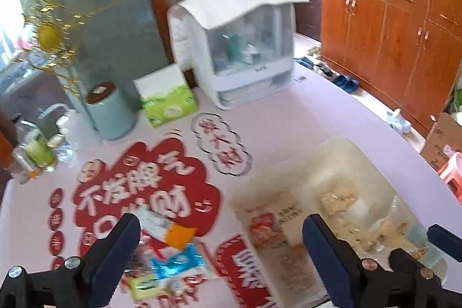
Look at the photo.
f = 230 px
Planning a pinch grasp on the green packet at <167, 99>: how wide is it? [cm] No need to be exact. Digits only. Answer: 13
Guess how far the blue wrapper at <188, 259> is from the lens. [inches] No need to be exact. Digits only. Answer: 12
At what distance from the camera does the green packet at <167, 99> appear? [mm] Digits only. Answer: 551
